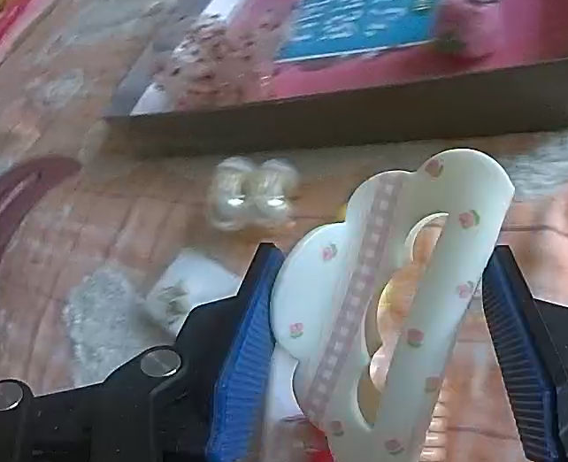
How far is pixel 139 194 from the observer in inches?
13.25

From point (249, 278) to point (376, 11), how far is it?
0.874ft

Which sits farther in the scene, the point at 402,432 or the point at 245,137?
the point at 245,137

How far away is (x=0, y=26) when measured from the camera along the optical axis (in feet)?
2.642

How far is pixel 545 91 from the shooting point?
0.648 feet

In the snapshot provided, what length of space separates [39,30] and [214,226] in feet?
2.090

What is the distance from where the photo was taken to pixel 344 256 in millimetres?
127

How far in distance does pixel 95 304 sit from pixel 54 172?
0.537 feet

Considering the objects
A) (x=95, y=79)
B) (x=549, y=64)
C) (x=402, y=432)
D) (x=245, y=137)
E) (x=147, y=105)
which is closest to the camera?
(x=402, y=432)

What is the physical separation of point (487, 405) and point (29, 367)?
26.1 cm

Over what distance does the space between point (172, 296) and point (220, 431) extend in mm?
191

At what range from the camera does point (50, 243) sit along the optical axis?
0.356 meters

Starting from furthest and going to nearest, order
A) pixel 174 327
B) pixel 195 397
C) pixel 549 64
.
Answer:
pixel 174 327
pixel 549 64
pixel 195 397

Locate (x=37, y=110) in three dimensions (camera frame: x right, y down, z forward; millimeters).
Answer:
(-261, -112, 517)

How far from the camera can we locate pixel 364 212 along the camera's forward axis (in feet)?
0.434

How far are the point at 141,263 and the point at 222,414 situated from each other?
0.231 metres

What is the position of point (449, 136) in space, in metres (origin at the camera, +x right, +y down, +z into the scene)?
(0.076, -0.043, 0.240)

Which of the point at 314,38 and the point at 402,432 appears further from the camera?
the point at 314,38

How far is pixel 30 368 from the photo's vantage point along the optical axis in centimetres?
30.4

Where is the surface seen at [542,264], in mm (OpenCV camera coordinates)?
(96, 15, 188)

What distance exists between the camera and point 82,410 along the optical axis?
81mm

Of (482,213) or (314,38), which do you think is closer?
(482,213)

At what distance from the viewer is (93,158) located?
1.299 feet
